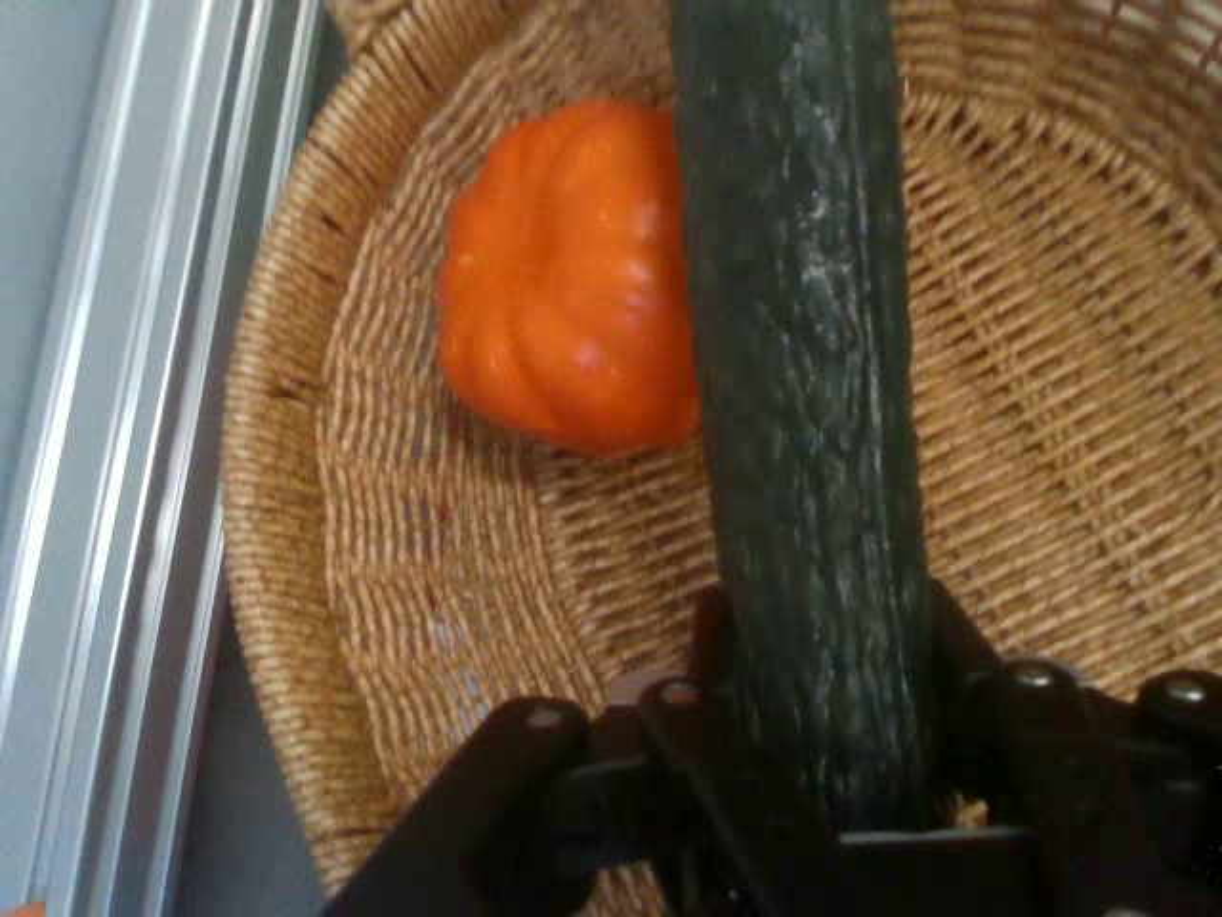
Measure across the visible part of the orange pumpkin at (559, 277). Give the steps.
True size: about 7.7 cm
Edges: (546, 117), (575, 452)
Size in the image = sqrt((575 - 546)^2 + (452 - 117)^2) = 336 px
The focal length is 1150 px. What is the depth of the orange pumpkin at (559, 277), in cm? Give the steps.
Depth = focal length * true size / size in the image = 1150 * 7.7 / 336 = 26.4 cm
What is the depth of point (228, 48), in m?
0.34
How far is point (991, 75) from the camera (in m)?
0.28
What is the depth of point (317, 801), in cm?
25.2
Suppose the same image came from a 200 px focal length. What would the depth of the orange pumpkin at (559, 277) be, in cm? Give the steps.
Depth = focal length * true size / size in the image = 200 * 7.7 / 336 = 4.6 cm
